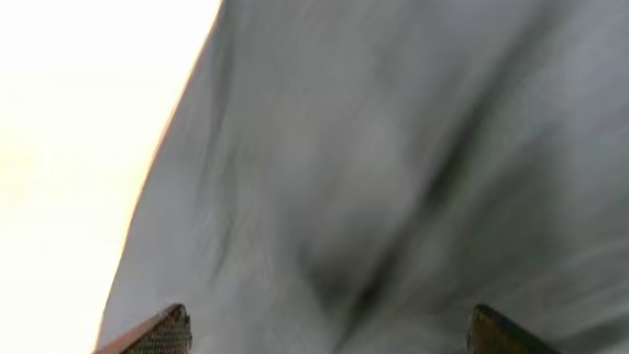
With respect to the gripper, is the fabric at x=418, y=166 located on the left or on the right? Right, no doubt.
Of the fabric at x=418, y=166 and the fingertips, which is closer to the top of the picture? The fabric at x=418, y=166 is closer to the top edge than the fingertips.
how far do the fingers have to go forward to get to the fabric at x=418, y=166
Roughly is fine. Roughly 3 in ahead of the tips.
